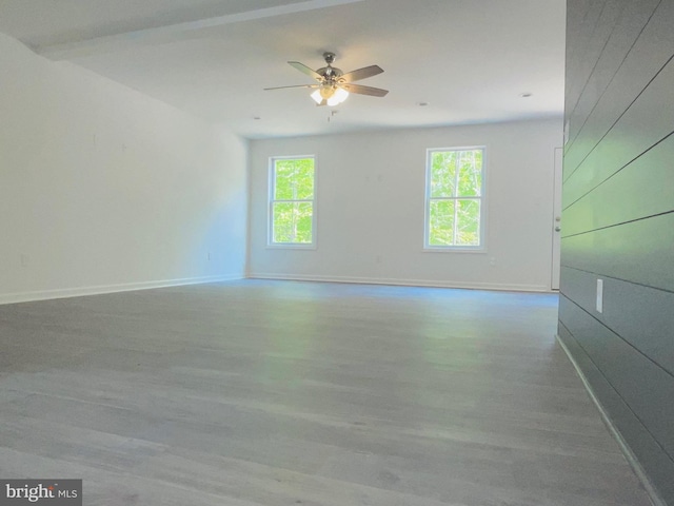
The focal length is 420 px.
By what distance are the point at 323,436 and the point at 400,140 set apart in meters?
6.73

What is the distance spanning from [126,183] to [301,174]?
3347mm

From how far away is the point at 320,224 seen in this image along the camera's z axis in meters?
7.93

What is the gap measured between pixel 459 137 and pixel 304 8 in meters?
4.33

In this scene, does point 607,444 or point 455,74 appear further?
point 455,74

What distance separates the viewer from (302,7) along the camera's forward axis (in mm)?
3451

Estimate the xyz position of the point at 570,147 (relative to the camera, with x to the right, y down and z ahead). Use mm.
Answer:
(1457, -661, 2637)

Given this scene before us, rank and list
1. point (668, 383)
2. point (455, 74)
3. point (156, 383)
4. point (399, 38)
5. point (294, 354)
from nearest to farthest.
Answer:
point (668, 383) < point (156, 383) < point (294, 354) < point (399, 38) < point (455, 74)

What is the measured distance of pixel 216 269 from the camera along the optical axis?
7488mm

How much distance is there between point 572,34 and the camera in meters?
2.65

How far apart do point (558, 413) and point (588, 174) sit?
1.15m

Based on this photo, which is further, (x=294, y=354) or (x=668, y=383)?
(x=294, y=354)

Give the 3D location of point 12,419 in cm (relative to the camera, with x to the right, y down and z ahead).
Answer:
(-106, 54, 138)

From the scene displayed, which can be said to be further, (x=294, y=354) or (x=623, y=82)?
(x=294, y=354)

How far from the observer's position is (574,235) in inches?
95.0

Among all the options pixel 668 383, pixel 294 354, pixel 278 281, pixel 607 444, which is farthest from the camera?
pixel 278 281

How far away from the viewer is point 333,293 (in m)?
5.74

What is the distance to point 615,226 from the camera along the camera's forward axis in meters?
1.48

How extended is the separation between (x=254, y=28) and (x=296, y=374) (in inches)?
129

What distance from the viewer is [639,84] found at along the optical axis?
3.95 feet

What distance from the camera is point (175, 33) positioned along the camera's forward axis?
151 inches

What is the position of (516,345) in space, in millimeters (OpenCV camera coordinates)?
(1134, 582, 2666)

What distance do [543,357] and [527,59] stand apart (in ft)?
11.4
